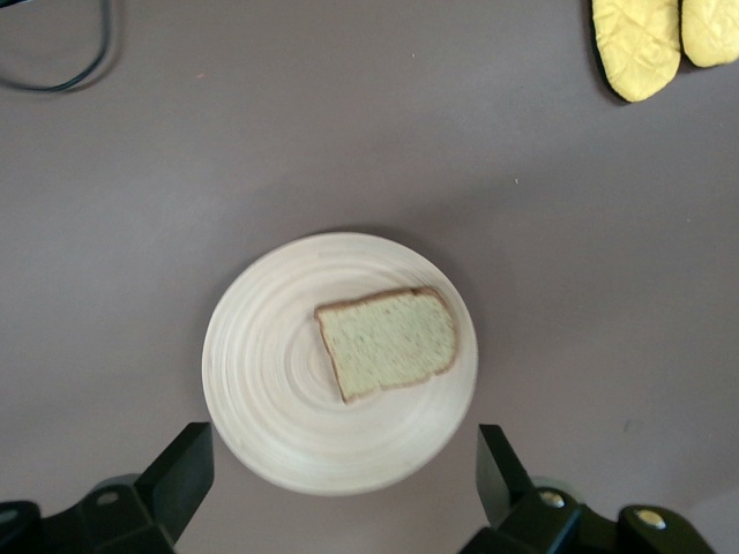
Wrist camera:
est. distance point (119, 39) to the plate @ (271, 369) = 36.3 centimetres
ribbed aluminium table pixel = Not in this picture
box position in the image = No box in this image
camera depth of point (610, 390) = 59.3 centimetres
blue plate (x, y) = No blue plate visible
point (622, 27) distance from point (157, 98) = 49.7 centimetres
